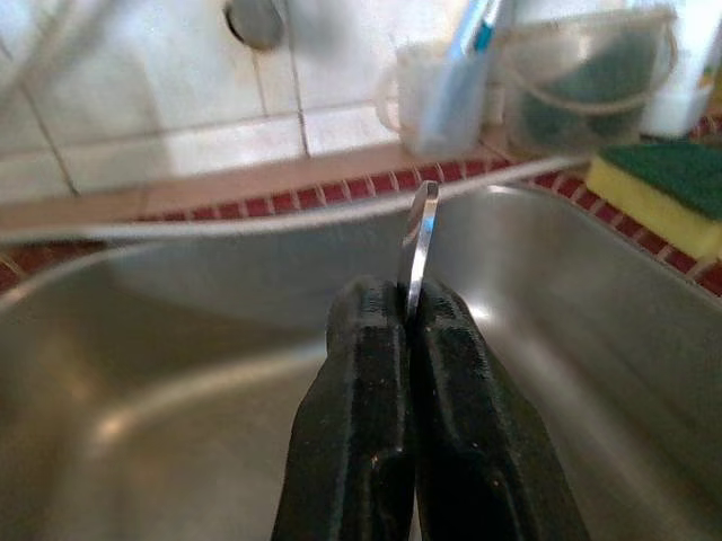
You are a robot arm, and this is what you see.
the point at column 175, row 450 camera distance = 0.342 m.
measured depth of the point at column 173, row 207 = 0.328 m.
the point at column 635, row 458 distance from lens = 0.290 m.
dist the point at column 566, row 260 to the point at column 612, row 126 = 0.096 m.
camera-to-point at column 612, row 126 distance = 0.308 m.
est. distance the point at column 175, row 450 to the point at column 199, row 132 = 0.247 m.
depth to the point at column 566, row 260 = 0.322 m.
